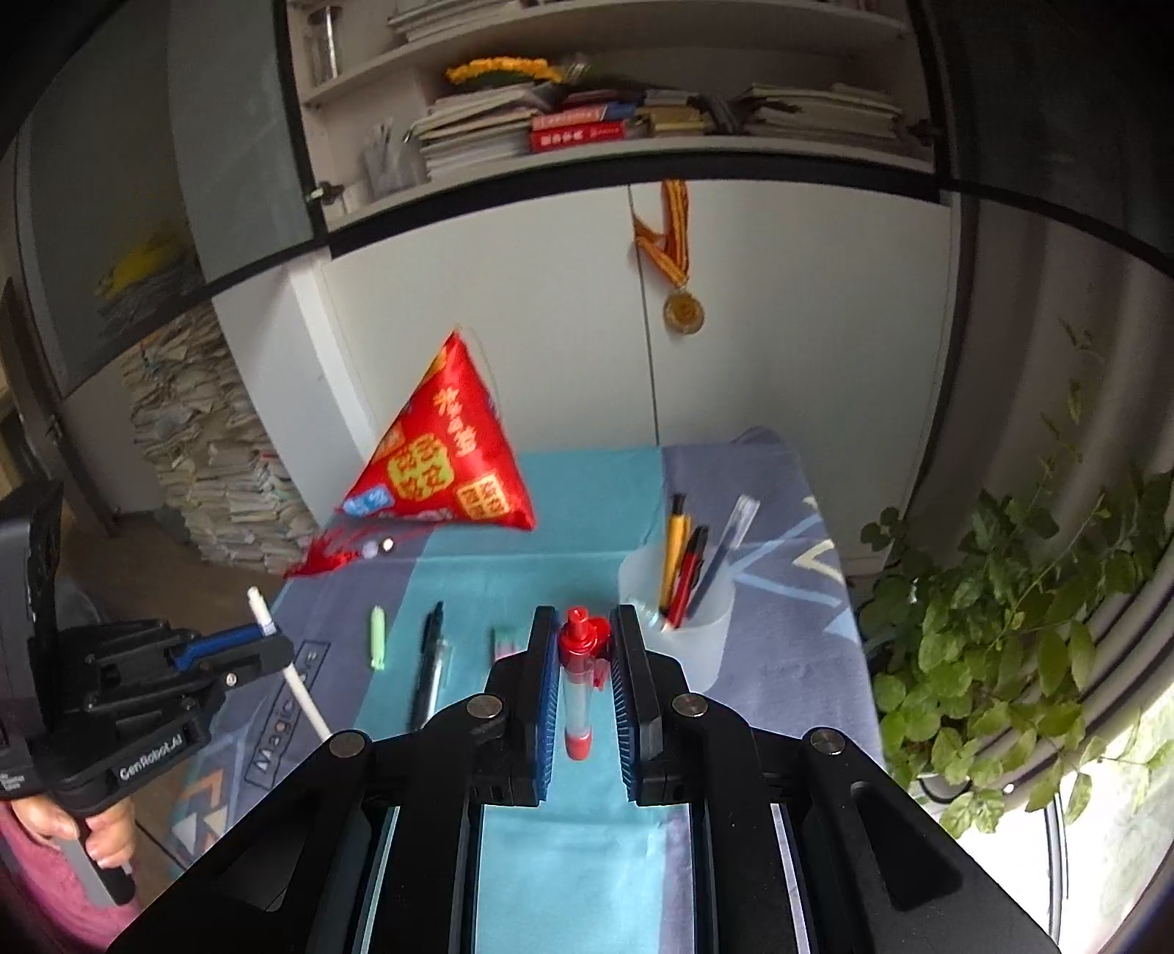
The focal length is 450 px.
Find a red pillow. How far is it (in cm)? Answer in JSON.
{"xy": [442, 461], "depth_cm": 41.6}
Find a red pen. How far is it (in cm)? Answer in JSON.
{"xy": [695, 551], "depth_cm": 27.4}
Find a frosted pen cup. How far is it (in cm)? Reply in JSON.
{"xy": [695, 643], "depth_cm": 24.6}
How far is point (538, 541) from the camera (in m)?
0.447
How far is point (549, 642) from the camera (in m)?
0.101
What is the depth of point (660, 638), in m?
0.243
